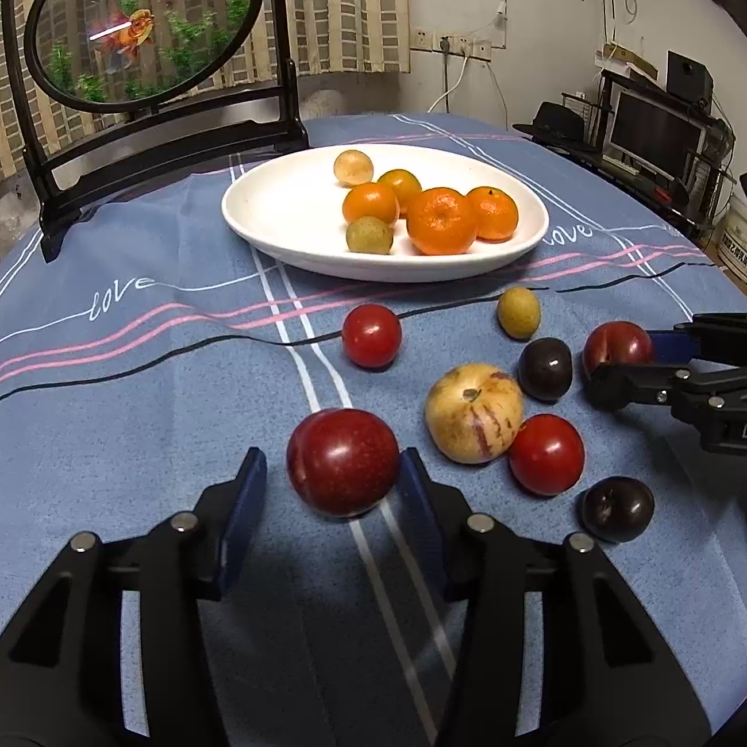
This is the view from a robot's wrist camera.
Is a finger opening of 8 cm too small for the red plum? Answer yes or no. no
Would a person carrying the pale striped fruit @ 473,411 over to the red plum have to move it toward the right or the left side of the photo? left
